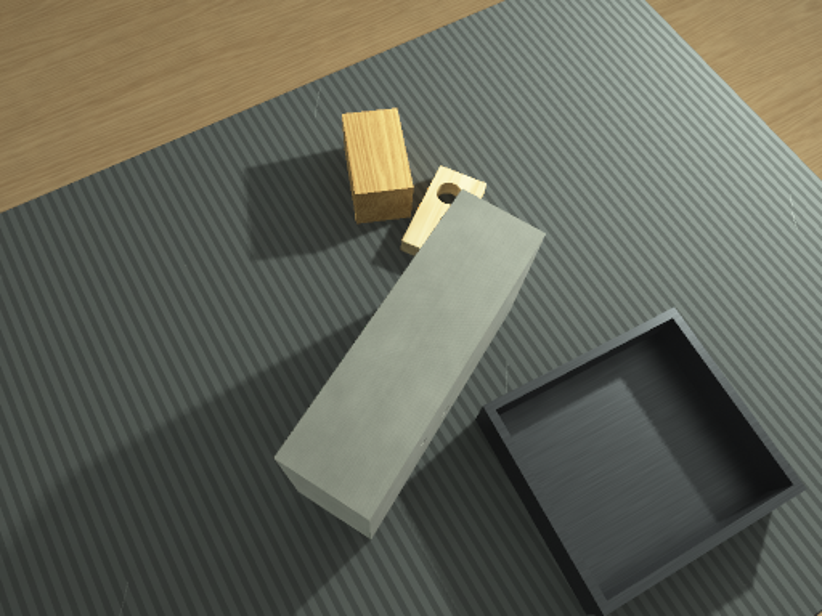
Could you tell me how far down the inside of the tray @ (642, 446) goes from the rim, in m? around 0.03 m
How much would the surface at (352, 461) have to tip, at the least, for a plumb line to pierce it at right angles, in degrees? around 0 deg
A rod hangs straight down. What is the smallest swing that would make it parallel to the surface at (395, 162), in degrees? around 90 deg
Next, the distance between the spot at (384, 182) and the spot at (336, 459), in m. around 0.26 m
